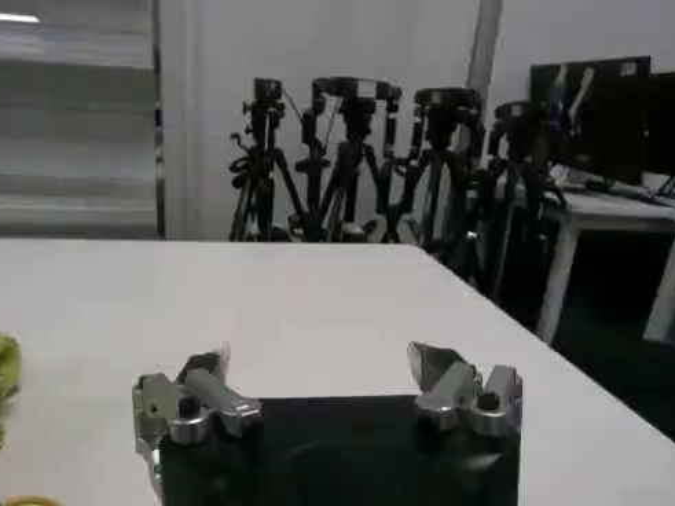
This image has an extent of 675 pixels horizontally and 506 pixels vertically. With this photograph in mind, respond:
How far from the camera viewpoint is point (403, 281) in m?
0.610

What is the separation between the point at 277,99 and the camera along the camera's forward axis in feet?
3.696

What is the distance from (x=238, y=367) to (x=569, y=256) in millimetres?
1308

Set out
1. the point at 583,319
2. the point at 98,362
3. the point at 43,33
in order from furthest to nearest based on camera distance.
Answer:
1. the point at 583,319
2. the point at 43,33
3. the point at 98,362

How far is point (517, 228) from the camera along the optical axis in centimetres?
142.9

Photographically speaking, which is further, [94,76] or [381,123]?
[381,123]

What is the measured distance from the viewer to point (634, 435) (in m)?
0.340

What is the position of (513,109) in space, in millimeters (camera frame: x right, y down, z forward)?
(547, -447, 1453)

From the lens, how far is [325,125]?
1.586m

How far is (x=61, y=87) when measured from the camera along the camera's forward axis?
4.266 ft

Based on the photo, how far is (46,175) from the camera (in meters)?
1.358

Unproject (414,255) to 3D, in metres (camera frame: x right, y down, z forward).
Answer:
(0.120, 0.004, 0.725)

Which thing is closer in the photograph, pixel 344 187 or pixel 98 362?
pixel 98 362

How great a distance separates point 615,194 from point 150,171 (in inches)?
62.00

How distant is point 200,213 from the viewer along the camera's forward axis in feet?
5.425

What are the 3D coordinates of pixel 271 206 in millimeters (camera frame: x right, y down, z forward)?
(-172, -118, 1174)

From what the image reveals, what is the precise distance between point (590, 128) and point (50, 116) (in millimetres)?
1697

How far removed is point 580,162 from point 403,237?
0.651 m

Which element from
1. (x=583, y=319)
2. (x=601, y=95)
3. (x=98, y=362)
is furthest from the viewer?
(x=583, y=319)

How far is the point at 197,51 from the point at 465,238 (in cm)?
107.4

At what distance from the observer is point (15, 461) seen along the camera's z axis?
0.850 ft

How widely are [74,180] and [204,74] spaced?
56.4 cm

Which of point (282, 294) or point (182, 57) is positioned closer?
point (282, 294)
